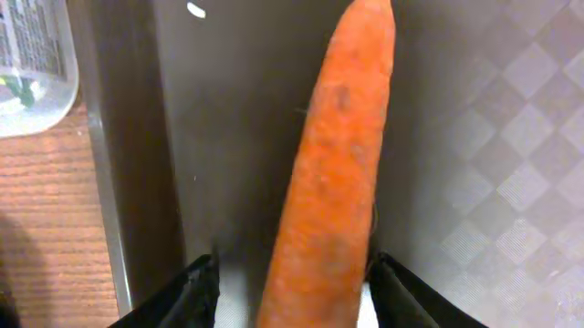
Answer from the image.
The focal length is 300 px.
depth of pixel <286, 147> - 9 centimetres
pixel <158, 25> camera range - 9 centimetres
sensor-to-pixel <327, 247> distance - 7 centimetres
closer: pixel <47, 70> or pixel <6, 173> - Pixel <47, 70>
